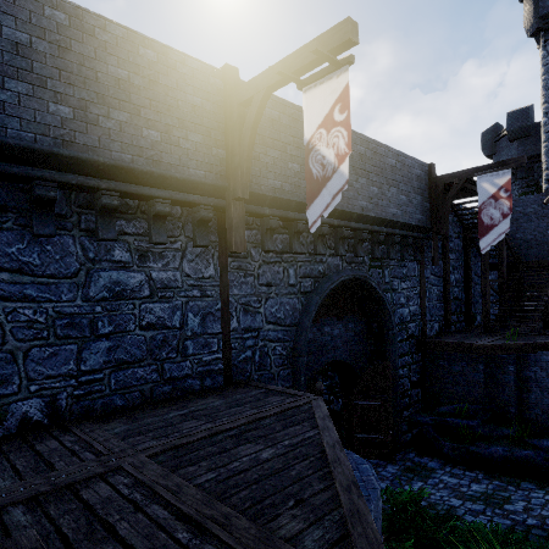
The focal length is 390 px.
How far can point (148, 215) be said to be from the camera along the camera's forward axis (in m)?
7.93

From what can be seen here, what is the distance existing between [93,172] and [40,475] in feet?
15.5

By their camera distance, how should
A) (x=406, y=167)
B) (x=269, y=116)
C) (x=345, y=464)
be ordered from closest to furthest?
1. (x=345, y=464)
2. (x=269, y=116)
3. (x=406, y=167)

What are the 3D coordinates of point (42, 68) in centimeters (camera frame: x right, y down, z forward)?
(-360, -317, 641)

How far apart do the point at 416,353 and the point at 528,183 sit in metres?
18.2

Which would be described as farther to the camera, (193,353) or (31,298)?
(193,353)

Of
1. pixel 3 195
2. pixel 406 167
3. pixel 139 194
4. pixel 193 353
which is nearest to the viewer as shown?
pixel 3 195

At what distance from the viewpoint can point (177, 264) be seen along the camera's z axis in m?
8.32

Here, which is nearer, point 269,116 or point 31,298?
point 31,298

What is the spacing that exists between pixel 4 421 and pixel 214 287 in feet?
14.7

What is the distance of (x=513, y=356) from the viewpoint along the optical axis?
44.3 ft

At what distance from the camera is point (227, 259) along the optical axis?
30.3 feet

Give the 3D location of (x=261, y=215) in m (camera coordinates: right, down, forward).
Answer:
(-0.30, -1.42, 9.61)

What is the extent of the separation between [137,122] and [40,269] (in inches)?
122

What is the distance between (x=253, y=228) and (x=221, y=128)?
7.85ft

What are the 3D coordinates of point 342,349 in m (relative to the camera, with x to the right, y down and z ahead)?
(2.41, 2.67, 13.59)

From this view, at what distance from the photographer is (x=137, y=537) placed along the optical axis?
131 inches

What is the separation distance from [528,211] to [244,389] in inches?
824

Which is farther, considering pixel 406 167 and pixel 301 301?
pixel 406 167

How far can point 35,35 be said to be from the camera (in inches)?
252

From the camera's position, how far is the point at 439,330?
16.7 meters

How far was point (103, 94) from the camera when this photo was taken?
23.0ft

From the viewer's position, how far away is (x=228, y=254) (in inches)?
365
